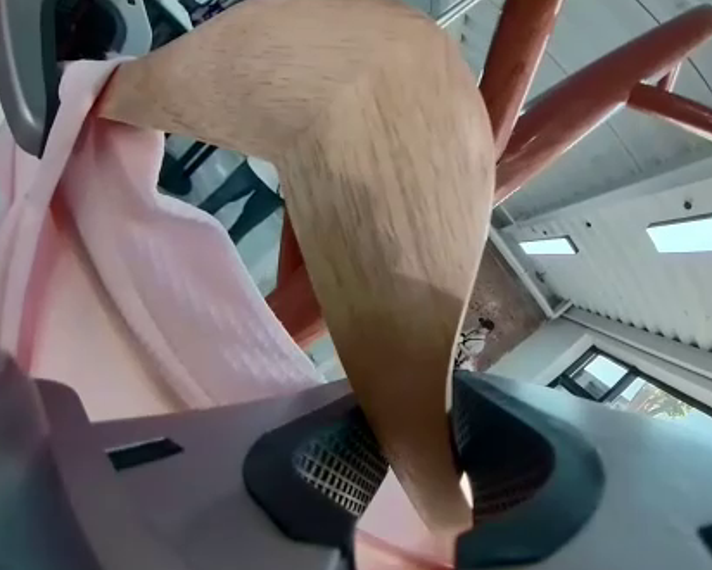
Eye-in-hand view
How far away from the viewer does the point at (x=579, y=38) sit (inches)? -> 25.8
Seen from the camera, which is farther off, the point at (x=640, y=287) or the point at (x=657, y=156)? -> point at (x=640, y=287)
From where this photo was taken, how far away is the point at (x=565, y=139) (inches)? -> 3.2
